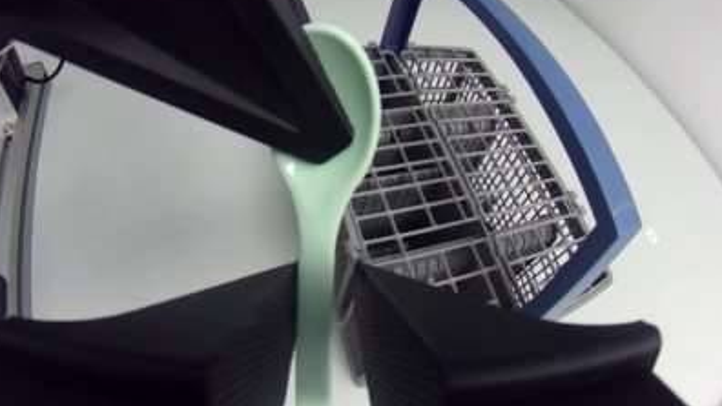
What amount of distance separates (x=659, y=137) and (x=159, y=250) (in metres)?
0.654

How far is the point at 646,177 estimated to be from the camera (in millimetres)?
447

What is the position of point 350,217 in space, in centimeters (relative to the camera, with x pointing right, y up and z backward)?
(-0.5, -0.8, -21.6)

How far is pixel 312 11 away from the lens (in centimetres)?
52.2

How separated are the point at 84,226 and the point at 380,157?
0.264 m

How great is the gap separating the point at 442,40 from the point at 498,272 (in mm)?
412

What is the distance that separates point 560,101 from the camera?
0.471 feet

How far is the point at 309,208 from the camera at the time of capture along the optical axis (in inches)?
3.85

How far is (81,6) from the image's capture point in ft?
0.194

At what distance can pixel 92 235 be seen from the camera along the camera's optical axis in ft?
0.990

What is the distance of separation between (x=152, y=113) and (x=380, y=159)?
27.5cm

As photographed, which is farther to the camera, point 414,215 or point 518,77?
point 518,77

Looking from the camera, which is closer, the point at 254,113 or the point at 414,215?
the point at 254,113

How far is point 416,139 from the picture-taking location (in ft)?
0.854

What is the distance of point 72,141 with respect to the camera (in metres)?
0.349

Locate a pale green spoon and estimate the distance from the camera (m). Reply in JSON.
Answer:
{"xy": [321, 221], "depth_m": 0.099}

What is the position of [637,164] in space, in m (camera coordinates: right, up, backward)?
(0.364, 0.041, -0.457)

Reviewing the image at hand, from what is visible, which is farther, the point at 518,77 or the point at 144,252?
the point at 518,77
